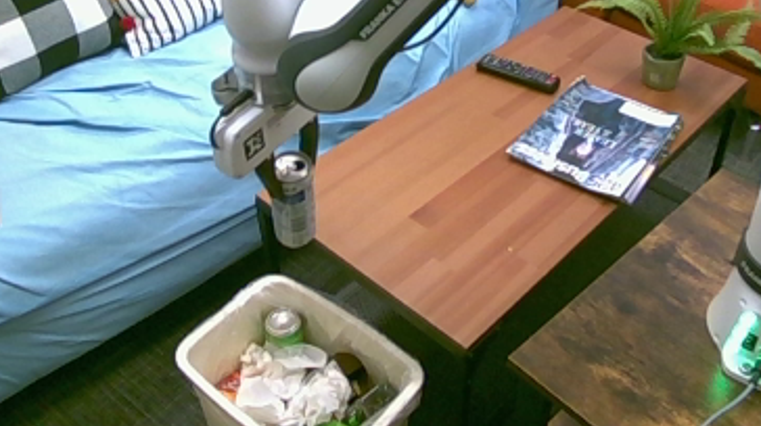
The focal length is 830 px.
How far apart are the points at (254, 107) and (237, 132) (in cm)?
3.8
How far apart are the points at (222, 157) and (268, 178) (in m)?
0.10
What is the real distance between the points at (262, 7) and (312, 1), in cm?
5.2
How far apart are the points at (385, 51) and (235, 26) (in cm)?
18.4
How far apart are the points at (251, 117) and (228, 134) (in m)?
0.03
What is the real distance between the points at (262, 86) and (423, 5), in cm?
24.5
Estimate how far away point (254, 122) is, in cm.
94.7
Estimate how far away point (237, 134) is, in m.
0.93
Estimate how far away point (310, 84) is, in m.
0.81
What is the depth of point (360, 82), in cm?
81.8
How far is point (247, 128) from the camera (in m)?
0.94
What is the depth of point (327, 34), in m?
0.80
